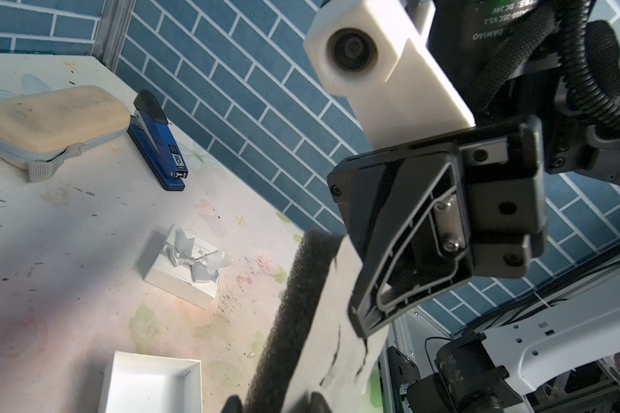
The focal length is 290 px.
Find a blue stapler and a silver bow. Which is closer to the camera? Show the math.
Blue stapler: pixel (148, 130), depth: about 43.3 cm
Silver bow: pixel (205, 266), depth: about 33.8 cm
Depths: 33.8 < 43.3
Answer: silver bow
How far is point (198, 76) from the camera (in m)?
0.583
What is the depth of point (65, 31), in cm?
49.0
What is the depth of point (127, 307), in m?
0.278
